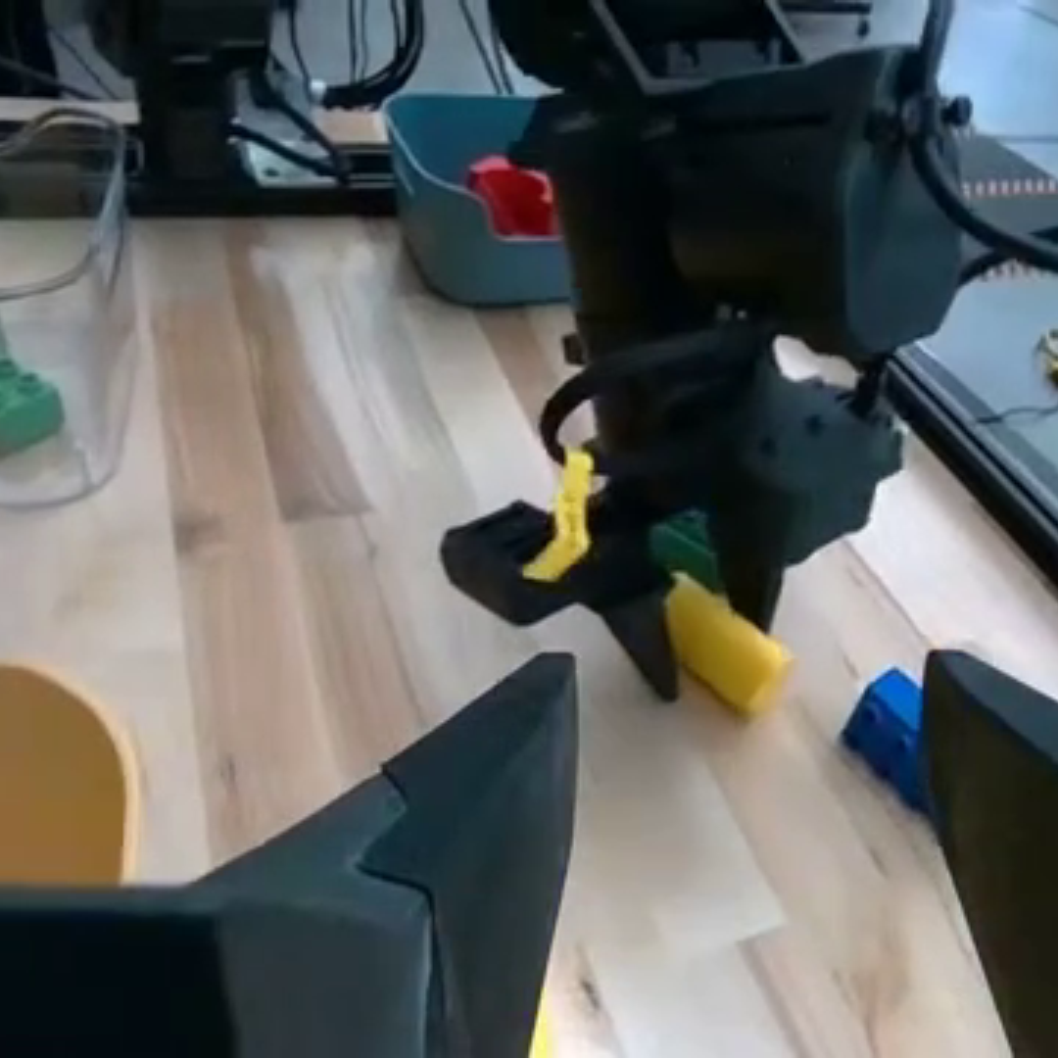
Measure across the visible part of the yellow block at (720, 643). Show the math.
Real size: about 3.1 cm
Opposite edges: (695, 676), (740, 618)
Apparent size = sqrt((740 - 695)^2 + (676 - 618)^2) = 73 px
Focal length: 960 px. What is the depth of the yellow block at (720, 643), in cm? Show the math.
Depth = focal length * real size / apparent size = 960 * 3.1 / 73 = 40.8 cm
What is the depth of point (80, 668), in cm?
34.7
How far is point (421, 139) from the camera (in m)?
0.621
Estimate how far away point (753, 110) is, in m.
0.255
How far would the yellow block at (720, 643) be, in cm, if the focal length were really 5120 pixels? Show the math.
Depth = focal length * real size / apparent size = 5120 * 3.1 / 73 = 217.4 cm
